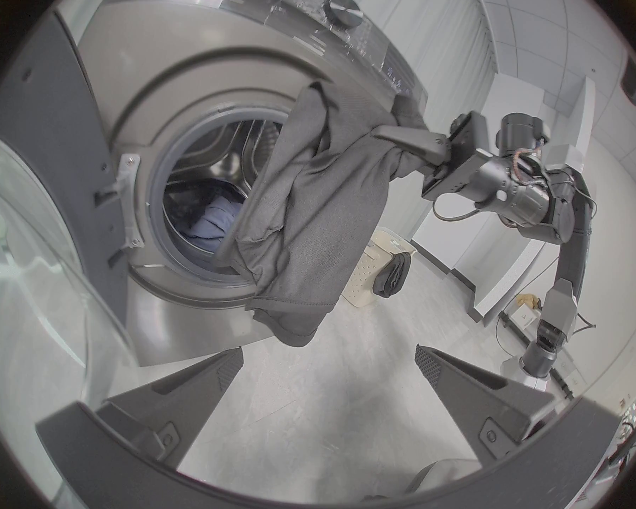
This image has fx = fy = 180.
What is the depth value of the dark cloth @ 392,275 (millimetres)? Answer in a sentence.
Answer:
From the viewpoint of this photo, the dark cloth @ 392,275 is 739 mm away.
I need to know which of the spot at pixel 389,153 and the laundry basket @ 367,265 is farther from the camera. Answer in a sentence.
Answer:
Ranking the spot at pixel 389,153 and the laundry basket @ 367,265 by depth, the farther comes out as the laundry basket @ 367,265.
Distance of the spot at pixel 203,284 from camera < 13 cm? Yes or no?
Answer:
no
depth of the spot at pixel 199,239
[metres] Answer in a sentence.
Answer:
Measured from the camera, the spot at pixel 199,239 is 0.414 m away.
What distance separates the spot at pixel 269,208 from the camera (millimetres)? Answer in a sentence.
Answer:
Measured from the camera, the spot at pixel 269,208 is 168 mm away.
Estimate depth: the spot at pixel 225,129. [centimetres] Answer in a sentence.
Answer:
The depth of the spot at pixel 225,129 is 39.6 cm.
